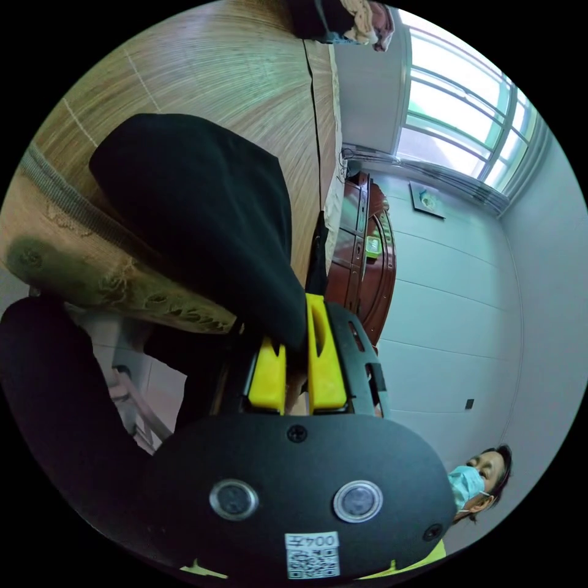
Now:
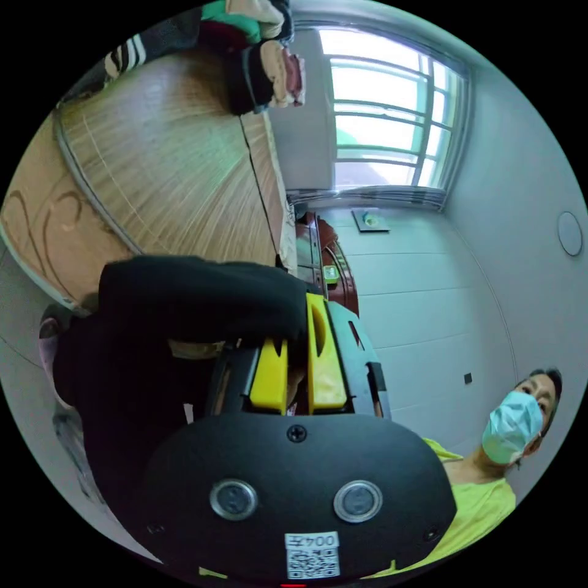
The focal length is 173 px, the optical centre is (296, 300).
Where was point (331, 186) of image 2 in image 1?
[393, 151]
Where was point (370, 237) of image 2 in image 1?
[423, 218]
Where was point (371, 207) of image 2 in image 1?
[431, 186]
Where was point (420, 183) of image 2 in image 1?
[486, 181]
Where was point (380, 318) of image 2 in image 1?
[410, 311]
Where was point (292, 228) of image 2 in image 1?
[341, 185]
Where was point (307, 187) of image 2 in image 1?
[366, 145]
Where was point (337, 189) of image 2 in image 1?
[398, 156]
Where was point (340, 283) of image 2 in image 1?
[381, 259]
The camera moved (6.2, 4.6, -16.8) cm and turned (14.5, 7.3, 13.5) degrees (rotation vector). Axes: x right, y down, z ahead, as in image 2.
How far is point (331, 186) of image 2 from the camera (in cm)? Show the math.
Same point in image 1: (393, 151)
Lens distortion: too large to triangulate
Estimated depth: about 245.5 cm
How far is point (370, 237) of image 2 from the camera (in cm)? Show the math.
Same point in image 1: (423, 218)
Lens distortion: too large to triangulate
Estimated depth: about 229.0 cm
